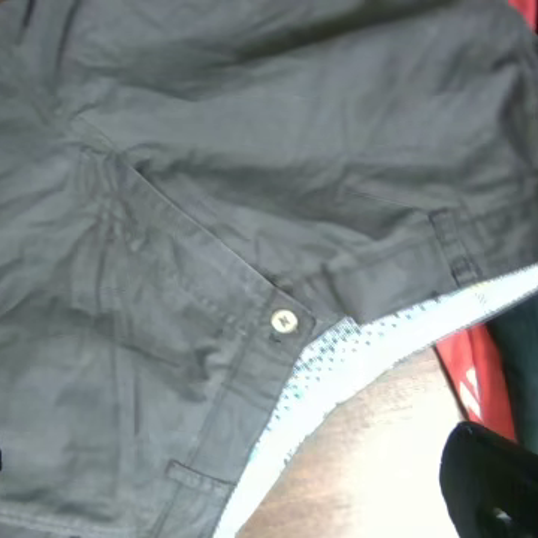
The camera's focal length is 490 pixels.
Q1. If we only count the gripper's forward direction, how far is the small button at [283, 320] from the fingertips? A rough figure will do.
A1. Roughly 21 cm ahead of the tips.

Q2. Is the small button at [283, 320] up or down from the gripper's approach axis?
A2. Go down.

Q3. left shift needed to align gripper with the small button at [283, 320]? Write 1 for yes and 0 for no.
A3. 0

